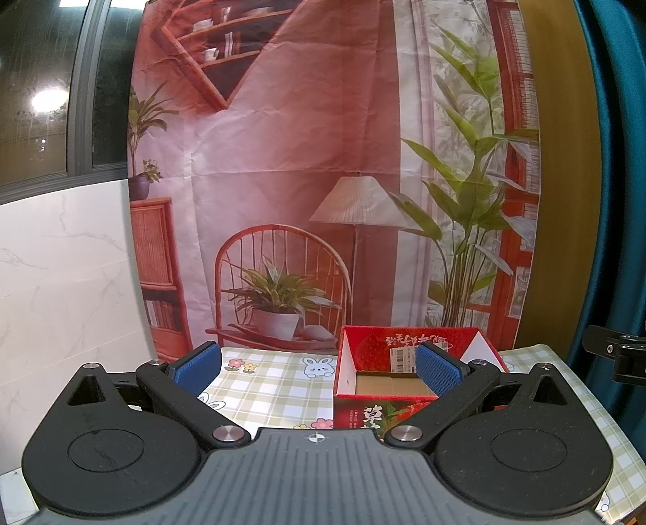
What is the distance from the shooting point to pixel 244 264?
818mm

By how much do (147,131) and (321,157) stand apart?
21.60 inches

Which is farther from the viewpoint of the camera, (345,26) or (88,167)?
(88,167)

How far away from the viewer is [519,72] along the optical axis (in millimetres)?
523

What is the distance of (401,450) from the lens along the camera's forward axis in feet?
0.172

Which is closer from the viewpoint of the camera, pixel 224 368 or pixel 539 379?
pixel 539 379

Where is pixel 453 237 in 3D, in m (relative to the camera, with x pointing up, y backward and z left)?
(0.076, -0.693, -0.331)

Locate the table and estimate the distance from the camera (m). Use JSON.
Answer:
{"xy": [275, 388], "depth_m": 0.606}

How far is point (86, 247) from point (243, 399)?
2.553ft

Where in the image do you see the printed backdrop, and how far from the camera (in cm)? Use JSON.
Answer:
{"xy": [283, 162], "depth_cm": 71.1}

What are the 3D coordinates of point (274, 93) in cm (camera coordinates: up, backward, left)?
(43.7, -65.9, 11.3)

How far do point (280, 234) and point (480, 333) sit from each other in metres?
0.541

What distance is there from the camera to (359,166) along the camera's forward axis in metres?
0.687

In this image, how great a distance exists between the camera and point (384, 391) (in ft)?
1.908

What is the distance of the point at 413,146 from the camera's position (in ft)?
2.135

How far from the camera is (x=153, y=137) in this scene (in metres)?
0.737

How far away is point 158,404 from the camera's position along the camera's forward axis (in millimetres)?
72

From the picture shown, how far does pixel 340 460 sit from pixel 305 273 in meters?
0.744
